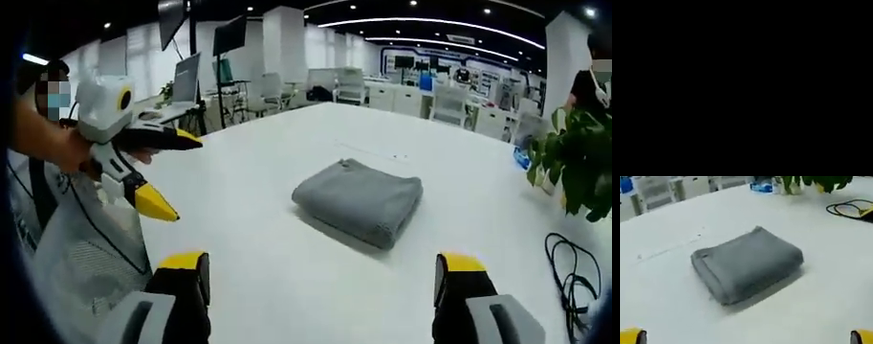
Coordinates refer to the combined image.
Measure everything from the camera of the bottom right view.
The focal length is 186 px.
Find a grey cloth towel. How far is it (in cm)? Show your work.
Location: (746, 264)
Opposite edges: (703, 282), (794, 246)
Apparent span = √((794 − 703)² + (282 − 246)²) = 98 px
Actual span ≈ 18.8 cm
Depth = focal length × actual span ÷ apparent span = 186 × 18.8 ÷ 98 = 35.7 cm
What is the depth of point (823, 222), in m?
0.576
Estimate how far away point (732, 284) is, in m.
0.297
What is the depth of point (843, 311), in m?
0.266
